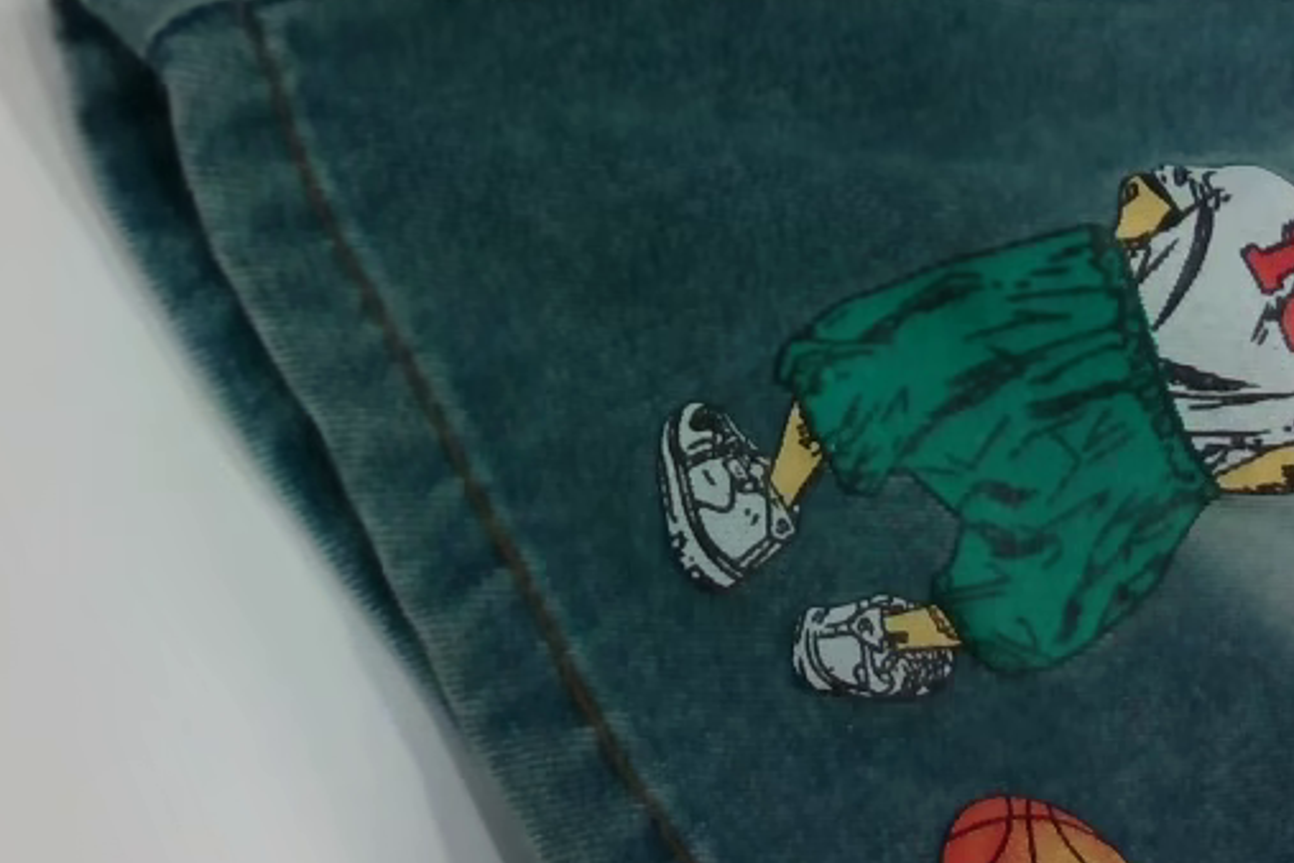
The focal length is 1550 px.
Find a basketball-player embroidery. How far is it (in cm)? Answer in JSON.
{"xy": [1075, 384], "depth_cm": 24.2}
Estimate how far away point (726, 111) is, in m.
0.232
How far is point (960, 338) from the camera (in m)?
0.238
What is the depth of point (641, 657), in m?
0.204
